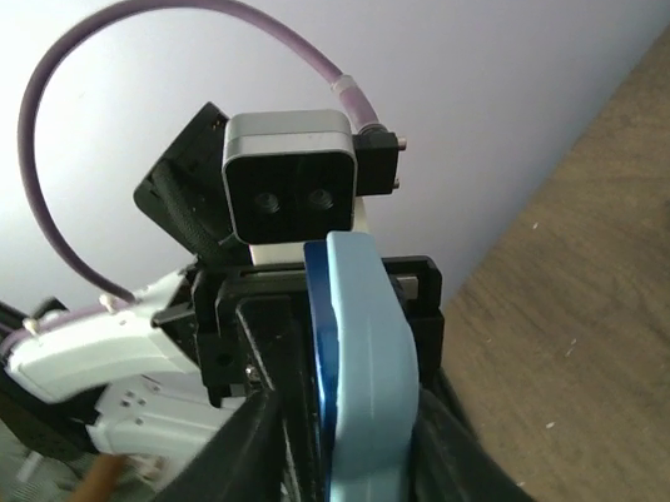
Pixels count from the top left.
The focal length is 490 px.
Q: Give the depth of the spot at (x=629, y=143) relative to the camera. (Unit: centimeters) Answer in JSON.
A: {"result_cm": 52.5}
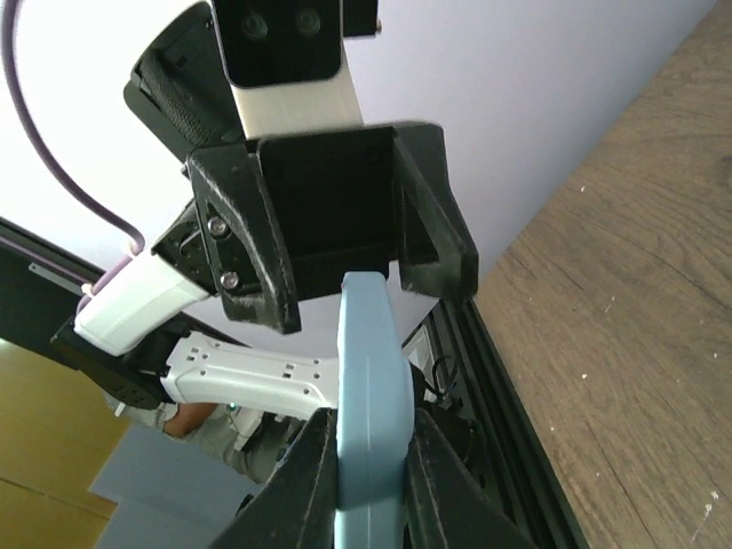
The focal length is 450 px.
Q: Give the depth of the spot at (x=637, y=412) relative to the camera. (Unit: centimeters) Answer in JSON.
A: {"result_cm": 33.4}
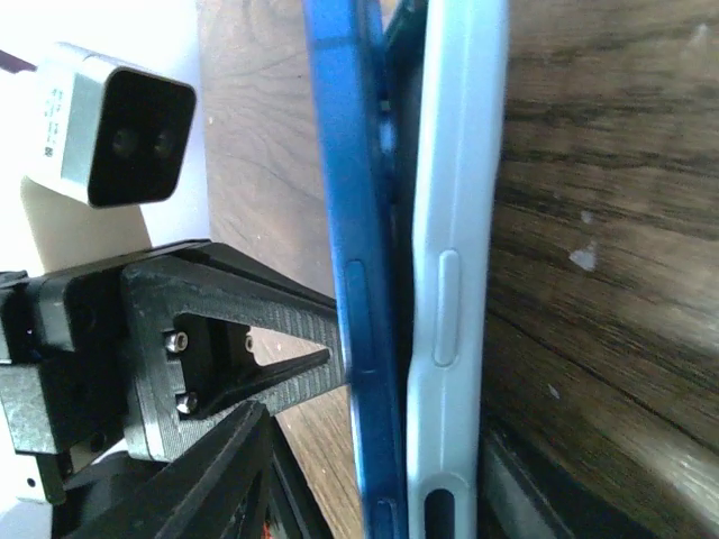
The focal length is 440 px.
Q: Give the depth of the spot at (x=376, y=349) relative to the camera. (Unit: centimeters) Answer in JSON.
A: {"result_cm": 7.8}
